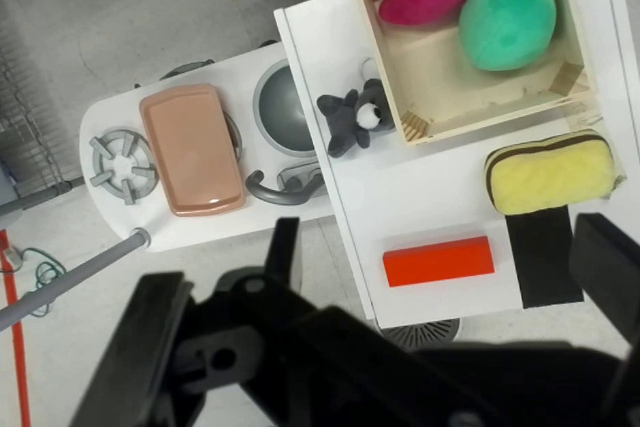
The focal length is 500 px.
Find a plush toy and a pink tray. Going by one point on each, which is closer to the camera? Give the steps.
Plush toy: pixel (551, 176), depth ~ 35.5 cm
Pink tray: pixel (193, 151), depth ~ 87.4 cm
Comparison: 35.5 < 87.4
Closer to the camera: plush toy
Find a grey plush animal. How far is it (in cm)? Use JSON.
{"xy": [343, 120], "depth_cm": 40.2}
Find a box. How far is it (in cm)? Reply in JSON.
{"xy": [435, 73], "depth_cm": 40.1}
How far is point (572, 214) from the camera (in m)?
0.405
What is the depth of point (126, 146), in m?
0.912
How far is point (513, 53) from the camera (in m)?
0.334
